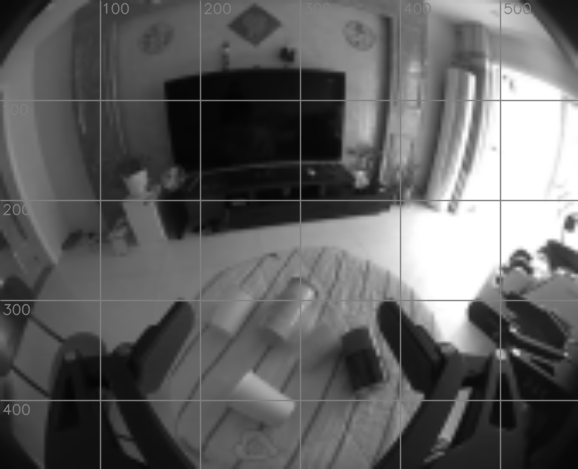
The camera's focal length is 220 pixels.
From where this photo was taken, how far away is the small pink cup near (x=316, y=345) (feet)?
1.1 ft

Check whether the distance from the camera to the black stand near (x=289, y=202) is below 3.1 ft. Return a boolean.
false

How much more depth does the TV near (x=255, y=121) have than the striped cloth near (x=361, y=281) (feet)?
3.4 ft

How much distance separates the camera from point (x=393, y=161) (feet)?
6.8 ft

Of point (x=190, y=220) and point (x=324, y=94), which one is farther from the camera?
point (x=190, y=220)

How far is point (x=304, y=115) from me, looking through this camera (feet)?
5.2 ft

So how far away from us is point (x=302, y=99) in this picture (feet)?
4.9 ft

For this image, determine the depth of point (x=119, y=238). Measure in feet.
5.0 ft

